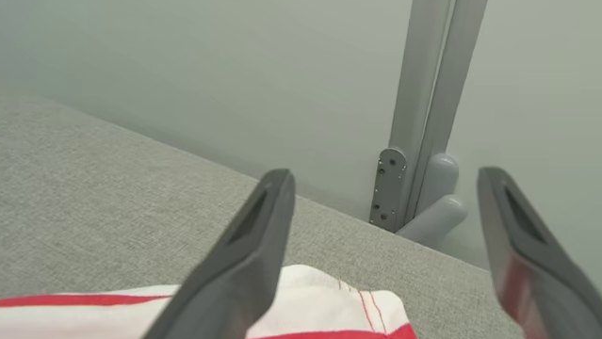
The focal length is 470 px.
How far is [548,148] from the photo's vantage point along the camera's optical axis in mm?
474

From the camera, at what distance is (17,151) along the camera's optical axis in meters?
0.323

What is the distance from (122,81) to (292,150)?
307 millimetres

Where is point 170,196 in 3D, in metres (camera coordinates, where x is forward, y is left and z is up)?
(0.298, 0.077, -0.016)

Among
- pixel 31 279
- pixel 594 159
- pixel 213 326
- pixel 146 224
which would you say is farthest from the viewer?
pixel 594 159

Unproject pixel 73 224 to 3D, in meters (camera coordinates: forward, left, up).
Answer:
(0.269, 0.120, -0.029)

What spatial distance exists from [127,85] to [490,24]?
556 mm

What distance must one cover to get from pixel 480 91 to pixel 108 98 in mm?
598

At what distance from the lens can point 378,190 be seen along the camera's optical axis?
0.612 m

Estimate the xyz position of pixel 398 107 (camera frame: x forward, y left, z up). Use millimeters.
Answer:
(535, -115, 72)

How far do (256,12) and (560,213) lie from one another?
1.416 feet

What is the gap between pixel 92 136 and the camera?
1.162ft

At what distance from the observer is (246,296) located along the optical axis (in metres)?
0.084

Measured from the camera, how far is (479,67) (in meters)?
0.469

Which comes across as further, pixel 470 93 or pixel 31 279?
pixel 470 93

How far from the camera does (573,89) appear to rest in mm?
431

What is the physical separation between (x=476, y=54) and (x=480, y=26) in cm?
3.0

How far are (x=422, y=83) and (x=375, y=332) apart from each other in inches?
14.34

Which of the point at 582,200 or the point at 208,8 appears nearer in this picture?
the point at 582,200

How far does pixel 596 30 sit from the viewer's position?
392 millimetres

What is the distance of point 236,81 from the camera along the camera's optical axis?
639mm

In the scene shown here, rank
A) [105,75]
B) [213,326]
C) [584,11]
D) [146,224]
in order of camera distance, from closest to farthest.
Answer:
[213,326] → [146,224] → [584,11] → [105,75]

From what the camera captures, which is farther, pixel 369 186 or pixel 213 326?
pixel 369 186
